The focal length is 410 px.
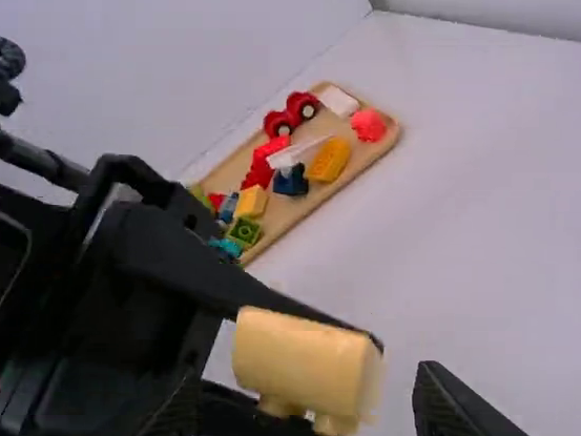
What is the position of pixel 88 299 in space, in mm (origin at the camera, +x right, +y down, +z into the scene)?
(-56, 23, 115)

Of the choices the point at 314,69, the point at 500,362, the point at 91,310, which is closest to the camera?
the point at 91,310

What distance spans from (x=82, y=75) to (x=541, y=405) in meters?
0.768

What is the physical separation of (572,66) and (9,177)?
82.7 centimetres

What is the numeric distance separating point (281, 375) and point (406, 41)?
652mm

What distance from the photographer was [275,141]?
626 millimetres

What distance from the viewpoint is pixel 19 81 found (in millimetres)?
682

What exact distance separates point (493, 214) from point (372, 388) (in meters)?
0.292

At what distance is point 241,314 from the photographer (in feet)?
0.355

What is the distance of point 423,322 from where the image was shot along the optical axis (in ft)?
1.034

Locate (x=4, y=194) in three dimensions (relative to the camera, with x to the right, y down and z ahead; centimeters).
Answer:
(-7.4, -0.6, 10.8)

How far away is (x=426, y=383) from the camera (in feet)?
0.278

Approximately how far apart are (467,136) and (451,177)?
5.8 cm

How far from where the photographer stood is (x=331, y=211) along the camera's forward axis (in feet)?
1.548

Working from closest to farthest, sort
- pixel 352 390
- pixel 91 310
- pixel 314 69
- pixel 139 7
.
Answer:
pixel 352 390 → pixel 91 310 → pixel 139 7 → pixel 314 69

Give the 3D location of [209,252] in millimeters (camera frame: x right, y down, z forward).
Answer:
(-25, 11, 126)

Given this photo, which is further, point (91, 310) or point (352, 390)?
point (91, 310)

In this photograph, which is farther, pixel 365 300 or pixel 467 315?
pixel 365 300

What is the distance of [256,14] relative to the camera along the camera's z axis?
741 millimetres

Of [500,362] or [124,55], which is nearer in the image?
[500,362]

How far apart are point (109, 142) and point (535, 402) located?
2.473ft

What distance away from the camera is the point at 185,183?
0.785 metres

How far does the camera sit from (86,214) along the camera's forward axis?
132 millimetres
